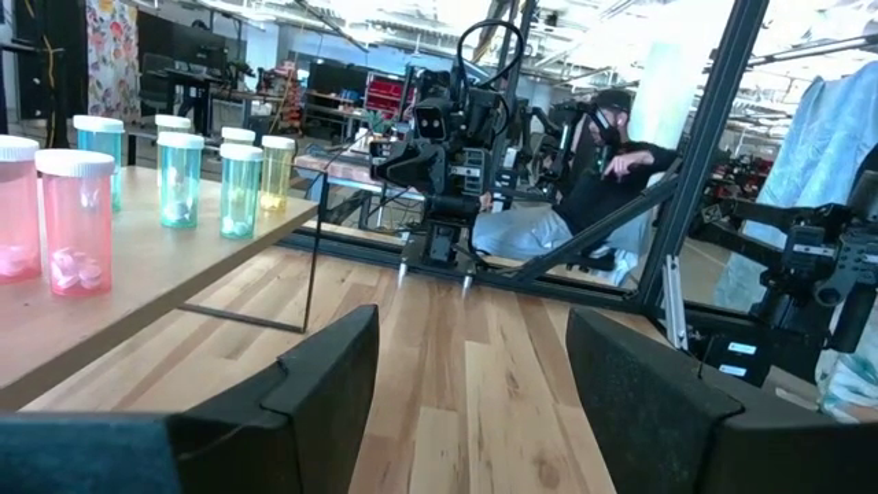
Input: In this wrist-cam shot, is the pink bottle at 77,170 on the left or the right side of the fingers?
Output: left
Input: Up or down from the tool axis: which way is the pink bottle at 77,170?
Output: up
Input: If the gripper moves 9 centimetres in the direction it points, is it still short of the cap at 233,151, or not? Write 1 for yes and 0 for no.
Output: 1
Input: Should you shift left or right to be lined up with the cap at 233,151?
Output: left
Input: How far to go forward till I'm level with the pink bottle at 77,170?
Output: about 8.3 centimetres
